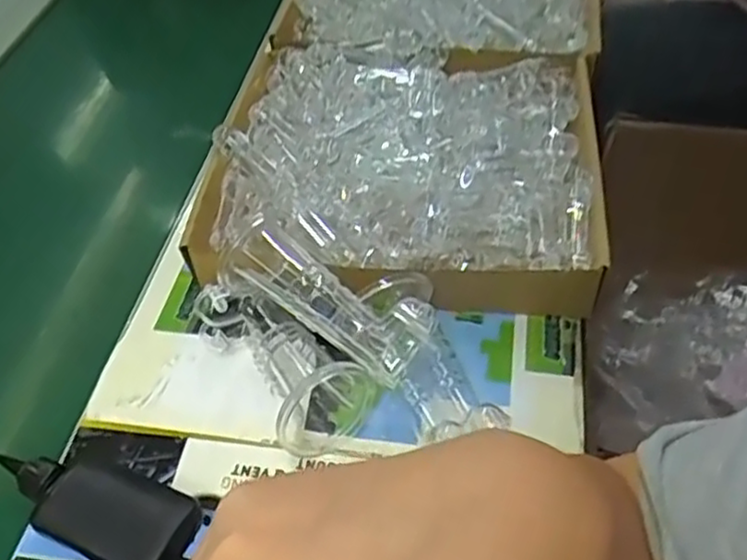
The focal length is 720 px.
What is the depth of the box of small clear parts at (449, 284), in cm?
59.2
